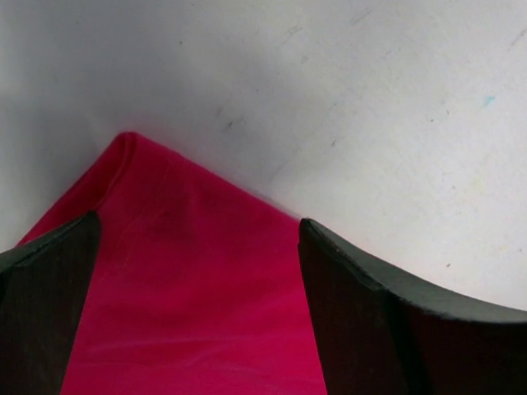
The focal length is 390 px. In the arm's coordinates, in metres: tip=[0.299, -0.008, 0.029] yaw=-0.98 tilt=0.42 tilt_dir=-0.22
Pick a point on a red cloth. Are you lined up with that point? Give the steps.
Red cloth: pixel (195, 326)
Spot straight below the gripper: (186, 198)
Offset right in the image ≈ 0.002 m
Offset up in the image ≈ -0.089 m
Image right, in the arm's axes = (cos(yaw), sin(yaw)) = (cos(-0.98), sin(-0.98)) = (0.557, -0.830)
Image up, in the arm's axes = (-sin(yaw), cos(yaw)) = (0.830, 0.557)
Move = offset right × image right + offset up × image up = 0.002 × (0.557, -0.830) + (-0.089) × (0.830, 0.557) = (-0.073, -0.051) m
Target = tip + move = (0.299, -0.008) + (-0.073, -0.051) = (0.226, -0.059) m
Distance to move = √((-0.073)² + (-0.051)²) = 0.089 m
Lined up (within 0.02 m)? 0.089 ≥ 0.02, so no
